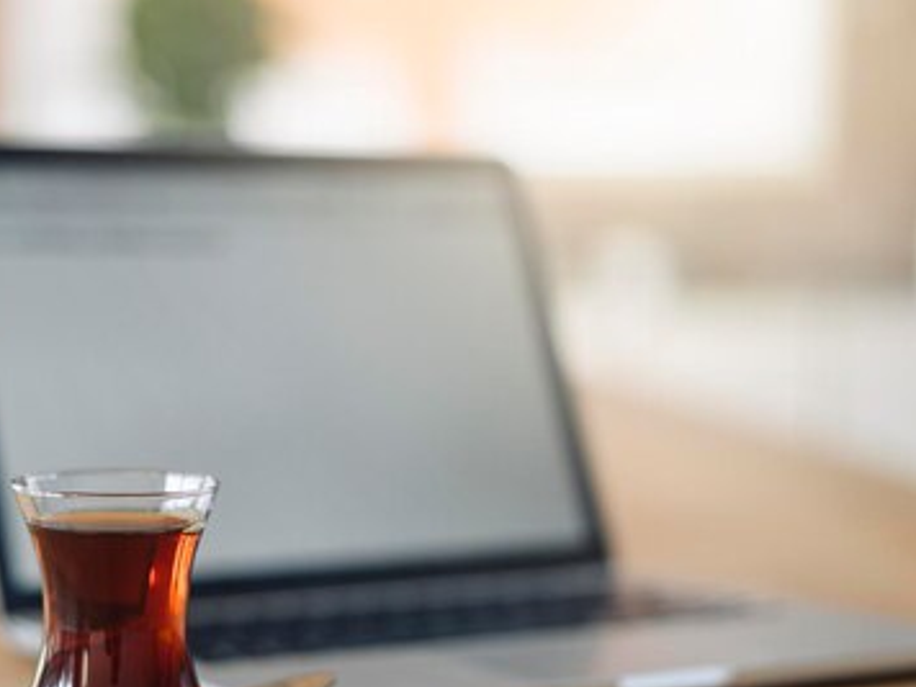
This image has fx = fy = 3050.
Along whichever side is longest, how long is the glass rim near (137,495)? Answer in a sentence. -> Taking its longest dimension, the glass rim near (137,495) measures about 59 mm.
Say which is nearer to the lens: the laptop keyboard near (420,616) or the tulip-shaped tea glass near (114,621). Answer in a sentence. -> When the laptop keyboard near (420,616) and the tulip-shaped tea glass near (114,621) are compared by distance to the camera, the closer is the tulip-shaped tea glass.
